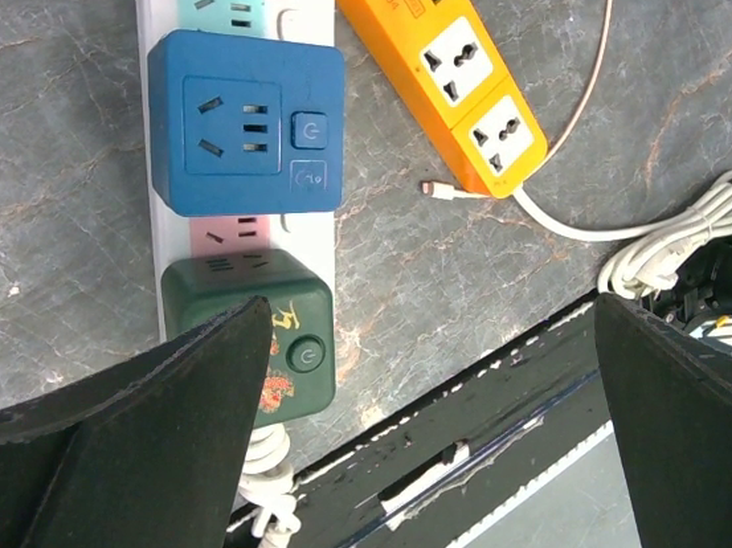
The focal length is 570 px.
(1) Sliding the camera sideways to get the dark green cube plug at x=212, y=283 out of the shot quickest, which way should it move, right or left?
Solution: right
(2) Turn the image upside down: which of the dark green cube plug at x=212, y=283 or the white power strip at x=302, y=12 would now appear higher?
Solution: the dark green cube plug
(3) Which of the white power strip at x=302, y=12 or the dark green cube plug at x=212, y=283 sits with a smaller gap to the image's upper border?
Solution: the white power strip
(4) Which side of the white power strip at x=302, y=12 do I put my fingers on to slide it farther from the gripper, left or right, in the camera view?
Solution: right
